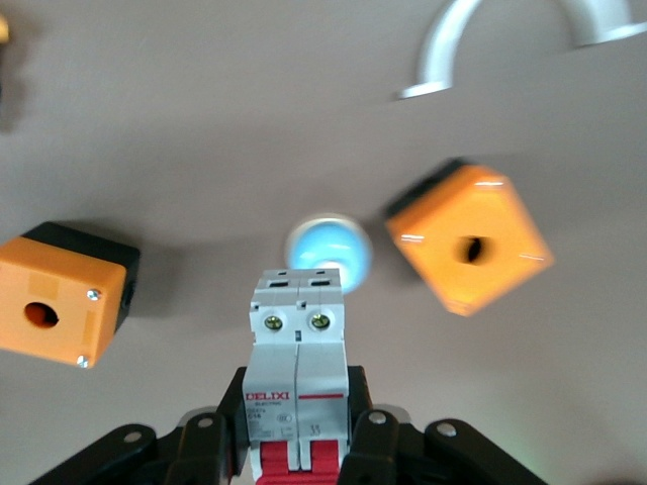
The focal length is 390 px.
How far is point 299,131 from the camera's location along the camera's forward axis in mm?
285

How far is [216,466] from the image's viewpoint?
0.09m

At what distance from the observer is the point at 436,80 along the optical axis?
257 mm

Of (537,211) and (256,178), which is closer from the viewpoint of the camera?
(256,178)

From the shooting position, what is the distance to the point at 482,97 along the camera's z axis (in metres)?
0.28

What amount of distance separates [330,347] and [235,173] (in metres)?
0.19

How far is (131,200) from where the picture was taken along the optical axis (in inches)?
11.76

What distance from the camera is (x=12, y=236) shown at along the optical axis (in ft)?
1.00

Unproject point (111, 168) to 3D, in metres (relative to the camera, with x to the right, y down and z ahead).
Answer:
(-0.159, -0.056, 0.288)

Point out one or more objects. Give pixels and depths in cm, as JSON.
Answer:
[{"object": "white-and-grey circuit breaker", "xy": [299, 354], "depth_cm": 14.3}, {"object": "partly hidden orange box", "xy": [64, 292], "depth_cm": 25.5}]

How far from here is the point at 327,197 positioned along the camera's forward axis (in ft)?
1.00

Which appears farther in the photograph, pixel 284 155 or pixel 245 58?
pixel 284 155

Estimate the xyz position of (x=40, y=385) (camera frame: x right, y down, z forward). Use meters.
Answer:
(-0.269, 0.134, 0.366)

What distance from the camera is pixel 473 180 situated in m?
0.25

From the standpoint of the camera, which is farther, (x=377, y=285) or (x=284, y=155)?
(x=377, y=285)

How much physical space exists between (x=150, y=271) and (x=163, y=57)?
0.542 feet

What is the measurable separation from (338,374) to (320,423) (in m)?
0.02

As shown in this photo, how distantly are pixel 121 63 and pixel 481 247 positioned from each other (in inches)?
10.73
